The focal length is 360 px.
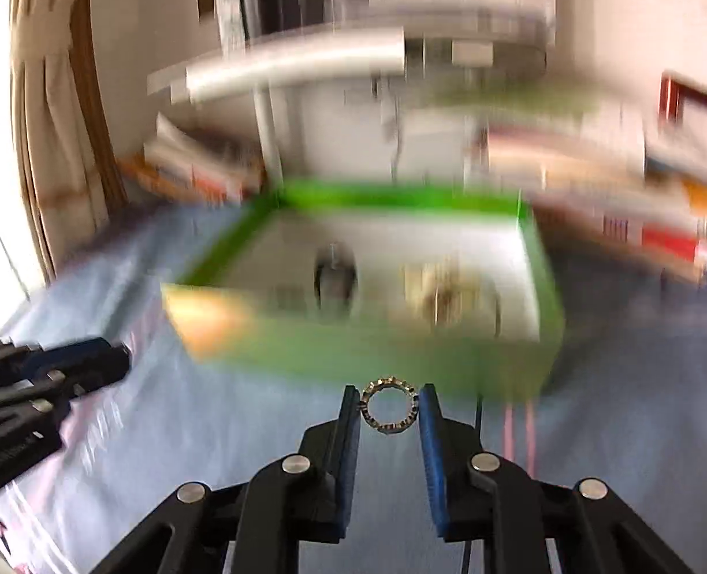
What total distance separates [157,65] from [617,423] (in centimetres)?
95.6

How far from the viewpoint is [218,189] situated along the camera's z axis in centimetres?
56.1

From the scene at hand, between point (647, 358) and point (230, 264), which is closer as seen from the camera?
point (647, 358)

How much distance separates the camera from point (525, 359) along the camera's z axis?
7.35 inches

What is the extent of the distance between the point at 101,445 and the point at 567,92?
597 millimetres

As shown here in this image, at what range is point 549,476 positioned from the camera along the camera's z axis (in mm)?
166

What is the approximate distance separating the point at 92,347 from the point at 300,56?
0.288 meters

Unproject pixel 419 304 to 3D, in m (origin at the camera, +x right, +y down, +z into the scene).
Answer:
(0.053, 0.014, 0.284)

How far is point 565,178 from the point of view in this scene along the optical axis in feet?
0.948

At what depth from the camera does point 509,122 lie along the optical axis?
0.263 m

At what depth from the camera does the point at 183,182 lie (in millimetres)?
572

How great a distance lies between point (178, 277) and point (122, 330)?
144 mm

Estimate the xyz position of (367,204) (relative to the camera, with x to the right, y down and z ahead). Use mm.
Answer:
(14, -89, 376)

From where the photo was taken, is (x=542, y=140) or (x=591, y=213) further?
(x=591, y=213)

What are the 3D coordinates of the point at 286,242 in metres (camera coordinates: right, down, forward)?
(-0.077, -0.050, 0.397)

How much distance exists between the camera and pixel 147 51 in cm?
54.9

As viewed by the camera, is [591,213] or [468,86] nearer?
[591,213]

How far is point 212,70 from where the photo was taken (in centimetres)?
30.8

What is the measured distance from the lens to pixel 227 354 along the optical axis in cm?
26.4

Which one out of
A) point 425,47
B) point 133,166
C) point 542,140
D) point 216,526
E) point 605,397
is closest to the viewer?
point 216,526

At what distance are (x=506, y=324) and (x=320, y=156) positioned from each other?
506 millimetres

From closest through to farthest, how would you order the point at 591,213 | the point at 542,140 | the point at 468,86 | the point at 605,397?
the point at 605,397, the point at 542,140, the point at 591,213, the point at 468,86

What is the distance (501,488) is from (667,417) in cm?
23.0
